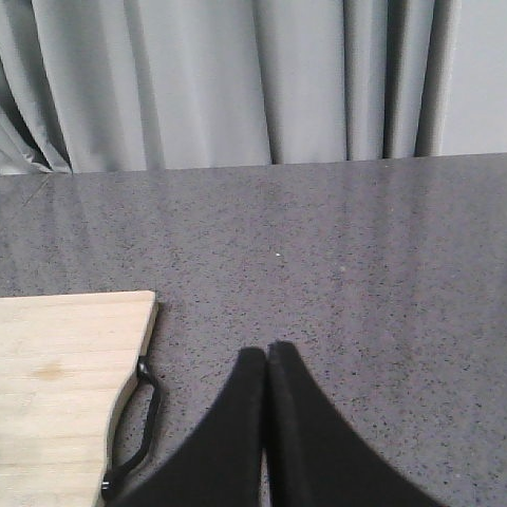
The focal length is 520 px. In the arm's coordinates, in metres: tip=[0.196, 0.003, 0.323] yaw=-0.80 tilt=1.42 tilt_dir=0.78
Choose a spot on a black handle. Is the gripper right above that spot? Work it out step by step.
Black handle: pixel (113, 480)
Spot straight below the gripper: below the image
Error right in the image ~ -0.110 m
Error up in the image ~ 0.121 m
Image right, in the arm's axes = (cos(yaw), sin(yaw)) = (cos(-0.80), sin(-0.80)) = (0.697, -0.717)
Image up, in the arm's axes = (-sin(yaw), cos(yaw)) = (0.717, 0.697)
Move = error right * image right + error up * image up = -0.110 * (0.697, -0.717) + 0.121 * (0.717, 0.697) = (0.010, 0.163) m
Target = tip + move = (0.196, 0.003) + (0.010, 0.163) = (0.206, 0.166) m
Length of the move = sqrt(0.010**2 + 0.163**2) = 0.163 m
Lined up (within 0.02 m)? 0.163 >= 0.02, so no
